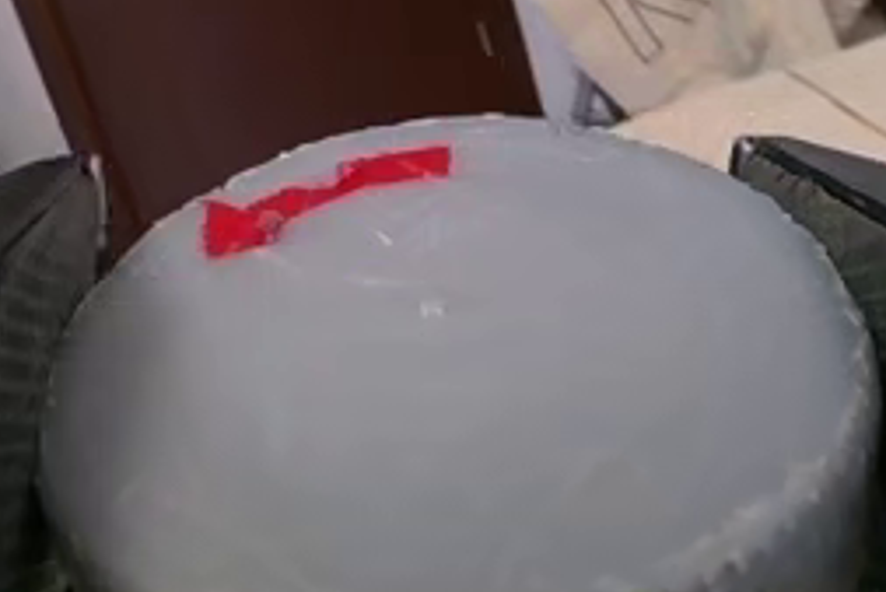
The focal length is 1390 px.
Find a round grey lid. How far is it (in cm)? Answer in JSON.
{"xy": [457, 481], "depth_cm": 7.2}
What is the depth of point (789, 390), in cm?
7.4
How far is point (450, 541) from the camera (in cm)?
6.9
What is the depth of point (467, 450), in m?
0.074
